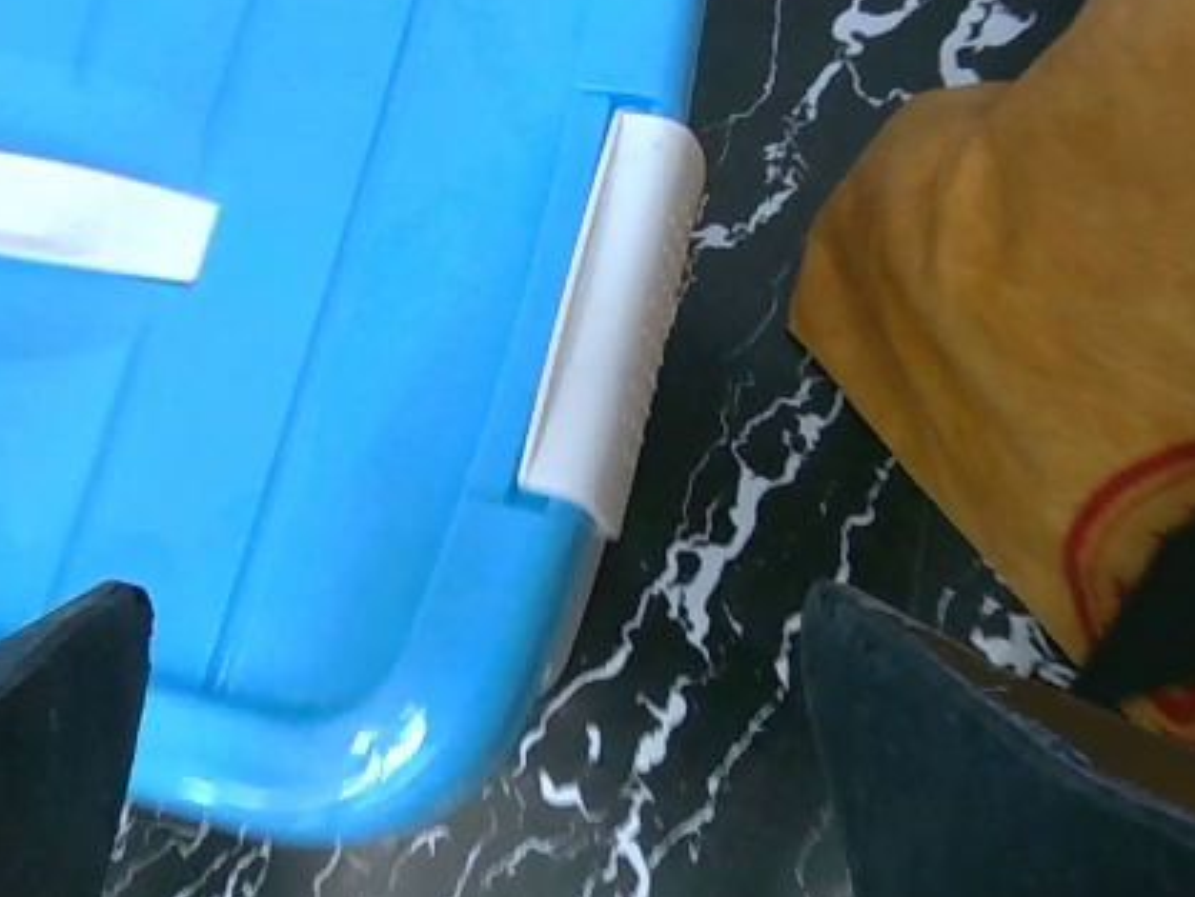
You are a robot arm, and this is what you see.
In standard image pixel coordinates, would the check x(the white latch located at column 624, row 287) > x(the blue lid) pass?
Yes
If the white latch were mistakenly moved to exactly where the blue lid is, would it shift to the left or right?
Left
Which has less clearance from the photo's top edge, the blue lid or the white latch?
The blue lid
